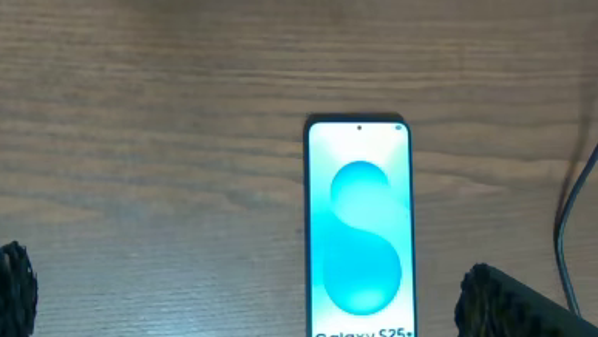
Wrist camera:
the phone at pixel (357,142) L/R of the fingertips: right
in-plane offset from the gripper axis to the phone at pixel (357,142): 7.6 centimeters to the right, then 9.4 centimeters down
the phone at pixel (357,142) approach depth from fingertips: 23.0 centimeters
